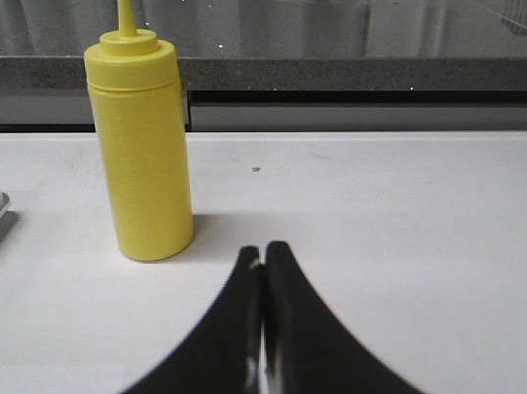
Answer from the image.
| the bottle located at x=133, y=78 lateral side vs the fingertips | Left. |
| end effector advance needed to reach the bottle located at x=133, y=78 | 20.7 cm. |
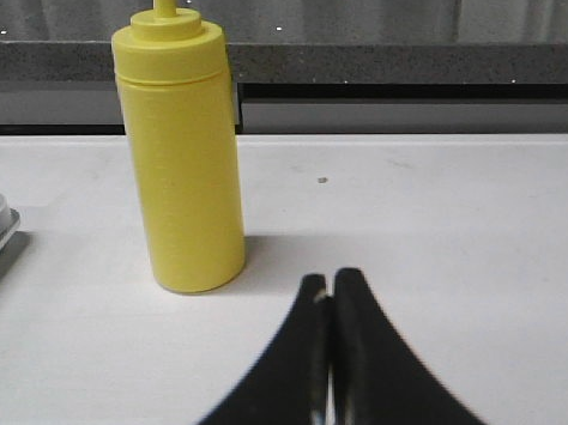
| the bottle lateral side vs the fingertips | Left. |
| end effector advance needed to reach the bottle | 20.7 cm. |
